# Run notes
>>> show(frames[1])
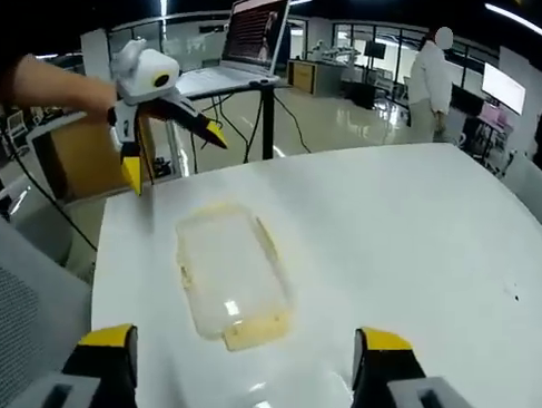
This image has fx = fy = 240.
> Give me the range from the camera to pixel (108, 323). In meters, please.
0.18 meters.
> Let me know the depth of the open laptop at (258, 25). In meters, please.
0.46 meters.
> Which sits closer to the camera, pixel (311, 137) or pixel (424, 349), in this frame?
Pixel (424, 349).
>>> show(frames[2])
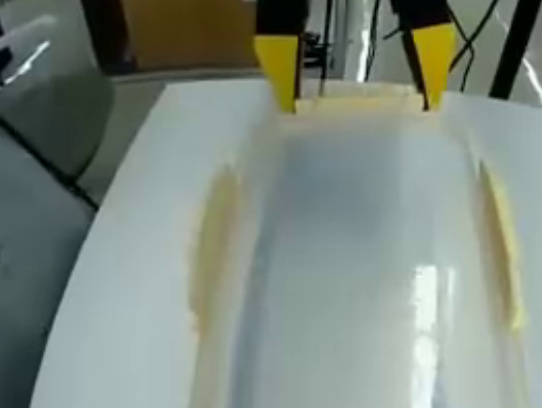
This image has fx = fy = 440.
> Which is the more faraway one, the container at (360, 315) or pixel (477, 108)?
Pixel (477, 108).
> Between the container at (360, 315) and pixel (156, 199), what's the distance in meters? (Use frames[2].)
0.19 meters.
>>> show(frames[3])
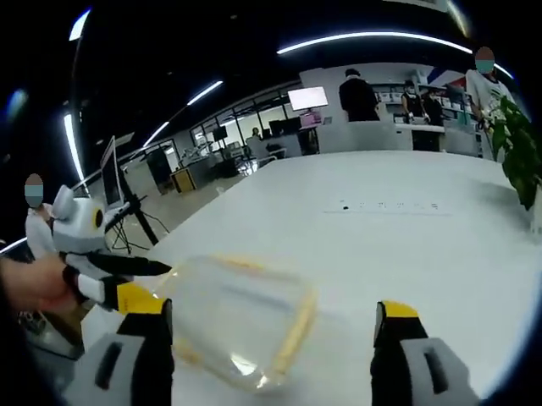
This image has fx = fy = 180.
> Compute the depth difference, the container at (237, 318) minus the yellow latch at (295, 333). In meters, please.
0.04 meters.
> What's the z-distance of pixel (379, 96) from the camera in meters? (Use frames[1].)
4.16 meters.
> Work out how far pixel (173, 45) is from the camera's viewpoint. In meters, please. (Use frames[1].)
4.30 meters.
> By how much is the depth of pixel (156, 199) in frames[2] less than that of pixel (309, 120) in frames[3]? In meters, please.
2.22 meters.
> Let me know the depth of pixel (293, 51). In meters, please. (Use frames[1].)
4.68 meters.
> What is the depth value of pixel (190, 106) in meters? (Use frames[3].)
4.09 meters.
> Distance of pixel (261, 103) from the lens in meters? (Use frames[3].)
4.61 meters.
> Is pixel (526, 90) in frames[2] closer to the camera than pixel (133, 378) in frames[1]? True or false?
False.
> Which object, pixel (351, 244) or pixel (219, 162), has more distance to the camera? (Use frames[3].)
Pixel (219, 162).
